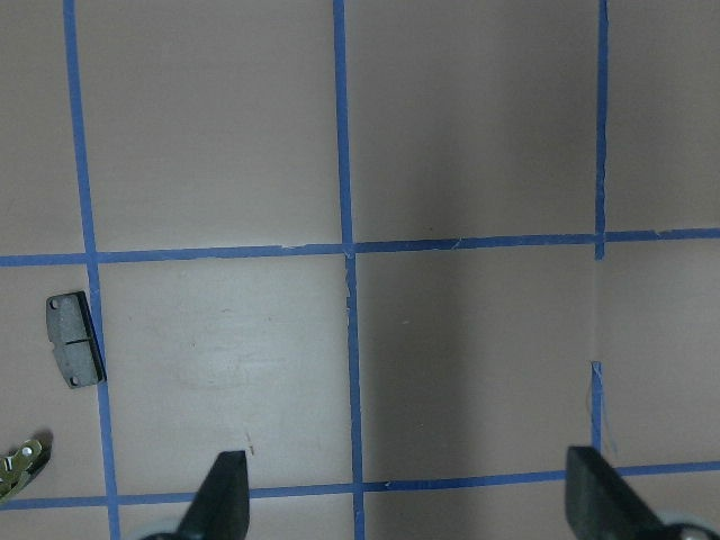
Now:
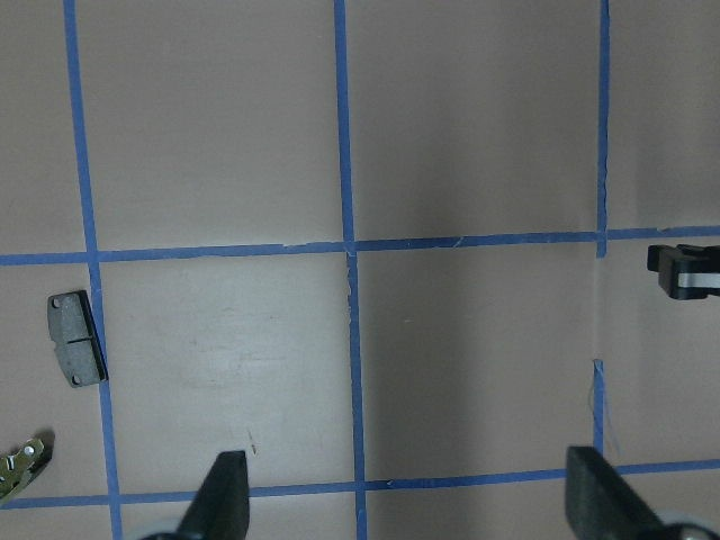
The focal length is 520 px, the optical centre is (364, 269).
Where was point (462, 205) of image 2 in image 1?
[461, 207]
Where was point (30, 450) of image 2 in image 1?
[28, 451]
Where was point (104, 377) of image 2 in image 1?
[102, 378]
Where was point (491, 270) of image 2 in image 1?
[489, 272]
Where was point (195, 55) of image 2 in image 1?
[194, 57]
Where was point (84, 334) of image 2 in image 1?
[83, 335]
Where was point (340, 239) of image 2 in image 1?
[339, 240]
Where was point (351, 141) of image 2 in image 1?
[350, 142]
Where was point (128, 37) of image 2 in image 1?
[128, 39]
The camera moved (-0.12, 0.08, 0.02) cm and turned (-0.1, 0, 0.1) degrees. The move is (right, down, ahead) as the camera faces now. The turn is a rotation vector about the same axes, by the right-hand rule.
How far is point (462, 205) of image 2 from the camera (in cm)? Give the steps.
In image 1: (461, 207)
Lens distortion: small
Without the rotation = (461, 207) rotated by (0.1, 0, -0.1) degrees = (461, 206)
Disparity in x = 461 - 462 = -1 px, too small to triangulate
Estimated depth: about 49.1 cm
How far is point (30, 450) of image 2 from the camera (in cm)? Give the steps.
In image 1: (28, 451)
Lens distortion: small
Without the rotation = (28, 451) rotated by (0.1, 0, -0.1) degrees = (29, 451)
Disparity in x = 29 - 30 = -1 px, too small to triangulate
Estimated depth: about 48.3 cm
